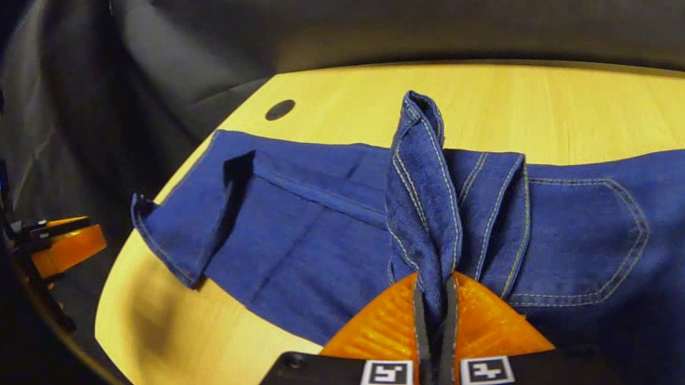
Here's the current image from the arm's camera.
Tell me if the back pocket at (583, 237) is beyond 75mm from the camera.
[a] Yes
[b] No
=> a
Give the depth of the wooden table at (583, 97) relative to the camera.
[a] 70mm
[b] 257mm
[c] 493mm
[d] 134mm
=> b
Which is the more faraway one, the spot at pixel (510, 146) or the spot at pixel (335, 151)?
[a] the spot at pixel (510, 146)
[b] the spot at pixel (335, 151)
=> b
Distance, the spot at pixel (191, 141) to the back pocket at (583, 237)?
[a] 1065mm
[b] 1545mm
[c] 2242mm
=> a
From where this photo was taken, how far away is the spot at pixel (454, 342)?
[a] 41mm
[b] 176mm
[c] 20mm
[d] 85mm
=> d
Find which of the spot at pixel (237, 59) and the spot at pixel (280, 264) lies farther from the camera.
[a] the spot at pixel (237, 59)
[b] the spot at pixel (280, 264)
=> a
